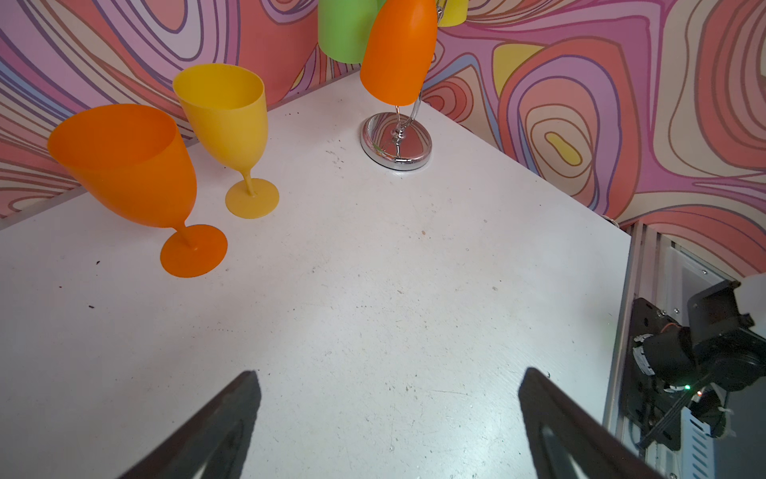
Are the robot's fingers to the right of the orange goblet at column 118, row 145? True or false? true
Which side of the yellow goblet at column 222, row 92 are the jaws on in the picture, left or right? right
